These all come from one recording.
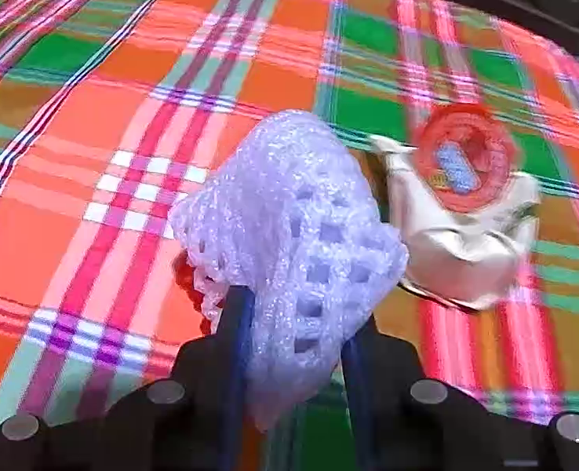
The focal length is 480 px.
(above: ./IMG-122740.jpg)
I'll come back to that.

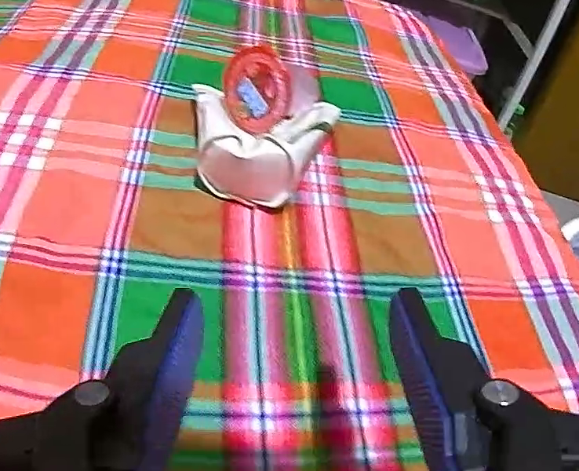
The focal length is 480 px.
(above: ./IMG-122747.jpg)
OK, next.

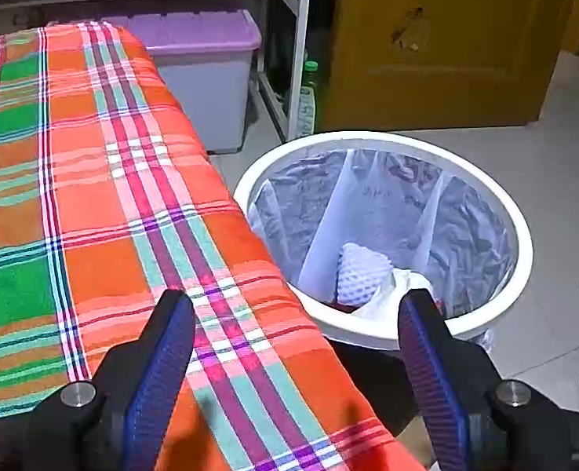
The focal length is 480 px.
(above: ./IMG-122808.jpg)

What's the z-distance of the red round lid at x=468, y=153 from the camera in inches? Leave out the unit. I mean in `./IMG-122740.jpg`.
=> 7.6
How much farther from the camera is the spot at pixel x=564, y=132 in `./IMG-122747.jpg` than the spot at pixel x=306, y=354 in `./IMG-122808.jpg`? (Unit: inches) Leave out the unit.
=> 35.3
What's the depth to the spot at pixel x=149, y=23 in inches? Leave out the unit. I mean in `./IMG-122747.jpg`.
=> 13.5
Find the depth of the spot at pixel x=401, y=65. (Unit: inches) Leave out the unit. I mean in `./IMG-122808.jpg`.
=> 49.6
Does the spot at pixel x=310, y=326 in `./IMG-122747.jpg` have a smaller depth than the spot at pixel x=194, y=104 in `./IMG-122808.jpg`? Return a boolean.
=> True
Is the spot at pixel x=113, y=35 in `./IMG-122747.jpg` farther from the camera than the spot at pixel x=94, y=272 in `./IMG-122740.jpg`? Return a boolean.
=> True
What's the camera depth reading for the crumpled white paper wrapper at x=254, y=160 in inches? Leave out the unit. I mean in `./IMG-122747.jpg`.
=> 8.5
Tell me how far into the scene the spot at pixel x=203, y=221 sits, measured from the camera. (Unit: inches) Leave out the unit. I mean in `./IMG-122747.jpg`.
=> 8.9
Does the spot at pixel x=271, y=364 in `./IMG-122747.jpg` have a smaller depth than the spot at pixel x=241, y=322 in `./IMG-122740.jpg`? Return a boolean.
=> False
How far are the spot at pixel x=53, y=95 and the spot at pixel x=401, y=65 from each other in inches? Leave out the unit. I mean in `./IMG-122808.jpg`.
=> 42.4
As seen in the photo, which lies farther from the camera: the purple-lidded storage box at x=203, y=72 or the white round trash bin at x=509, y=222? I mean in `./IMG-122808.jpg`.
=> purple-lidded storage box
